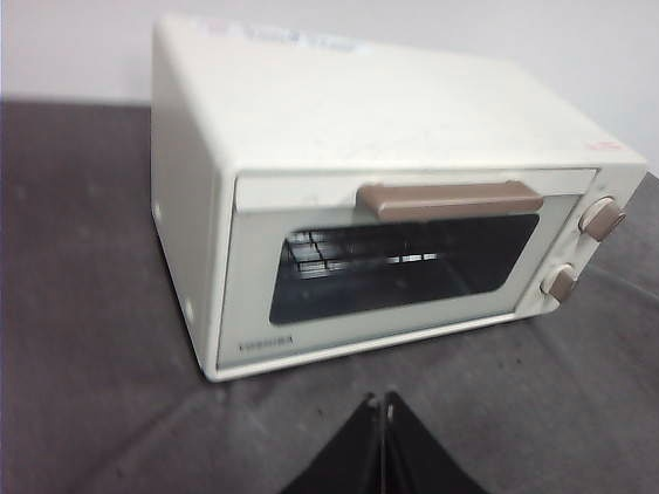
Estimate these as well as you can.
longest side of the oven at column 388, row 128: 42.1 cm
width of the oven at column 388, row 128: 27.0 cm
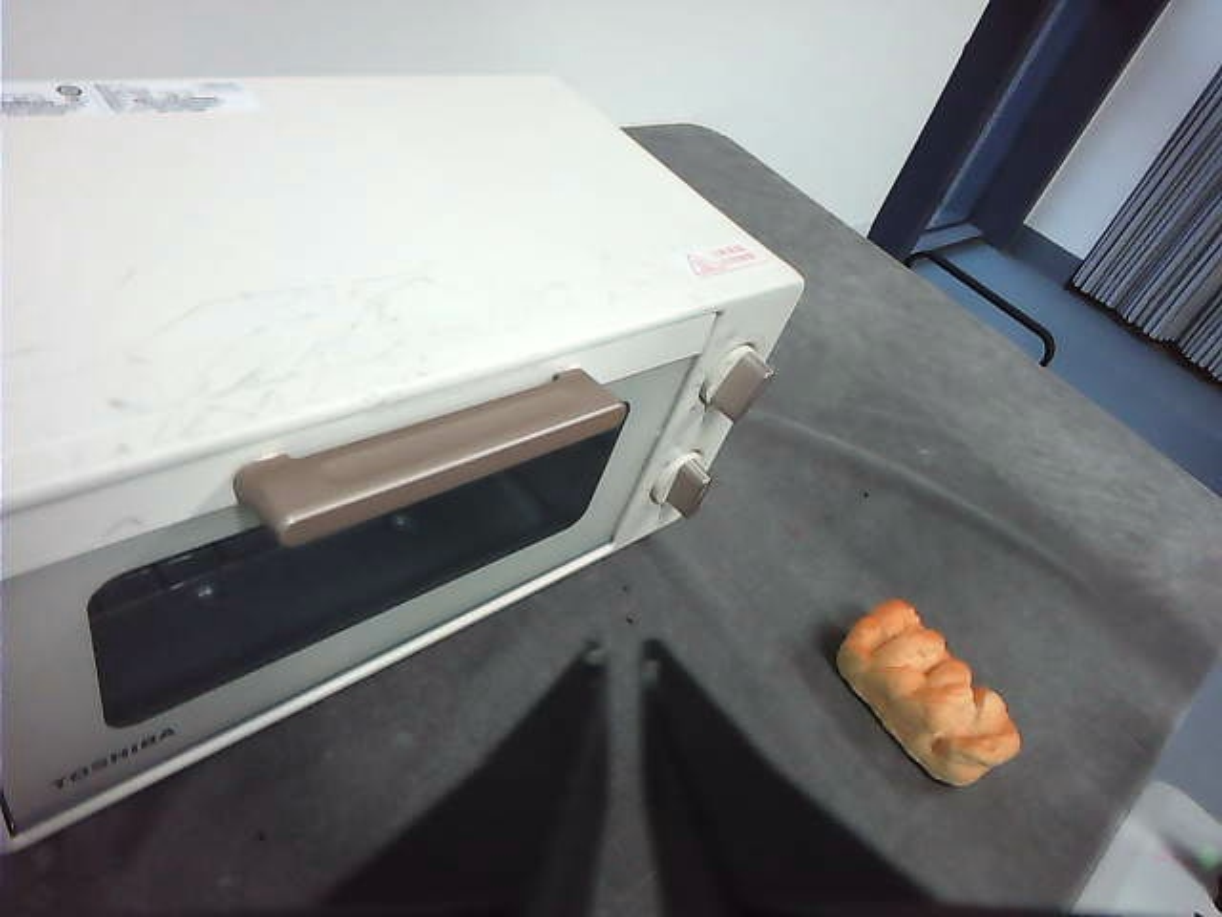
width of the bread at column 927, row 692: 5.7 cm
